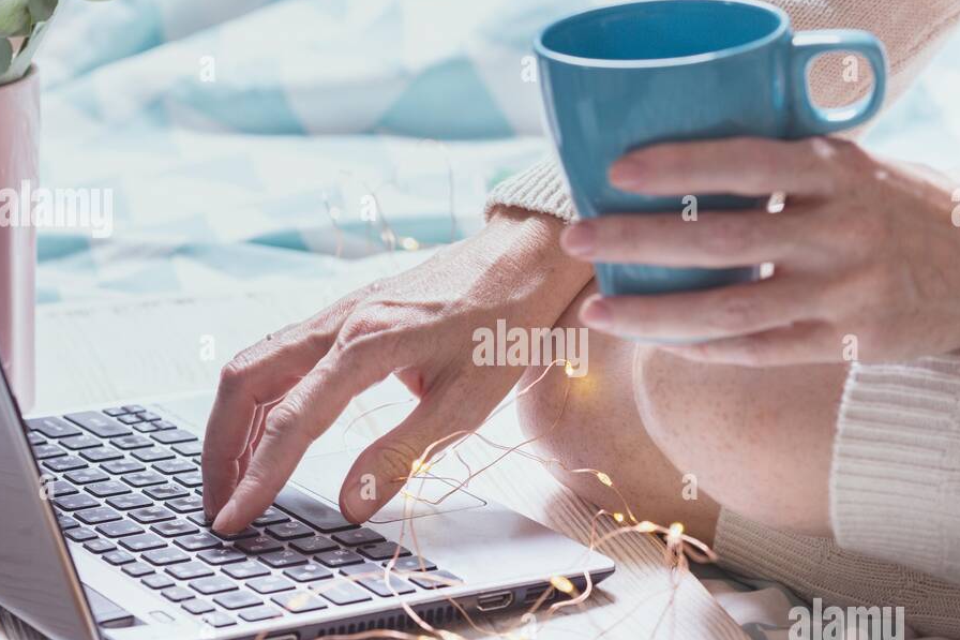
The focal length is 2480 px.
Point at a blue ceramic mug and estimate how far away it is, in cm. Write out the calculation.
Pixel: (681, 101)
Edge pixels: (556, 146), (870, 34)
Apparent span = sqrt((870 - 556)**2 + (146 - 34)**2) = 333 px
Physical span ~ 12.1 cm
Distance from the camera = focal length * physical span / apparent span = 2480 * 12.1 / 333 = 90.1 cm
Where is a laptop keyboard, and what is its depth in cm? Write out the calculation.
Pixel: (178, 544)
Edge pixels: (28, 438), (450, 585)
Apparent span = sqrt((450 - 28)**2 + (585 - 438)**2) = 447 px
Physical span ~ 19.9 cm
Distance from the camera = focal length * physical span / apparent span = 2480 * 19.9 / 447 = 110.4 cm
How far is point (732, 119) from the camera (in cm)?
89.8
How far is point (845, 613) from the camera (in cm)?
112.5
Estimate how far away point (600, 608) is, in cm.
110.0
